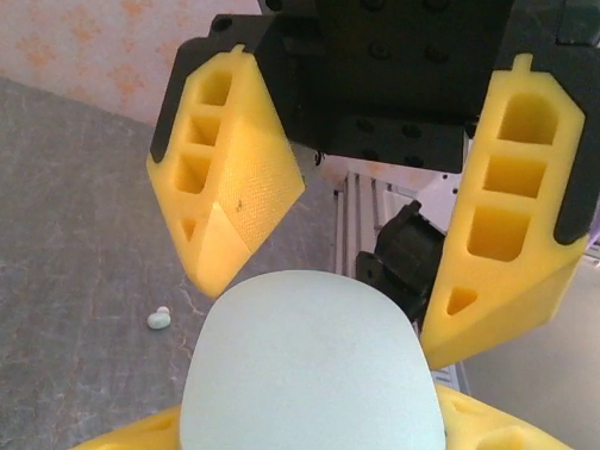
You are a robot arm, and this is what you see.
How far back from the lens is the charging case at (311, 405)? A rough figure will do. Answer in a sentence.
In camera coordinates, the charging case at (311, 405) has a depth of 0.06 metres.
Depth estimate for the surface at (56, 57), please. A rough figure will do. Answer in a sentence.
As far as I can tell, the surface at (56, 57) is 0.73 metres from the camera.
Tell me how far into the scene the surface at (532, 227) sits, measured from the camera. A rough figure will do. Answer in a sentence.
The camera is separated from the surface at (532, 227) by 0.09 metres.
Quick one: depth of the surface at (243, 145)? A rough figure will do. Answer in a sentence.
The distance from the camera to the surface at (243, 145) is 0.13 metres.
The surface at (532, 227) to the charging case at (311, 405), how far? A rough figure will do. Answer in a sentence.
The distance of the surface at (532, 227) from the charging case at (311, 405) is about 0.06 metres.
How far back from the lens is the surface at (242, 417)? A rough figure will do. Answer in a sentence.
From the viewpoint of this photo, the surface at (242, 417) is 0.06 metres away.
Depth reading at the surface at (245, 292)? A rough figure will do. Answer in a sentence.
Along the camera's viewing axis, the surface at (245, 292) is 0.09 metres out.
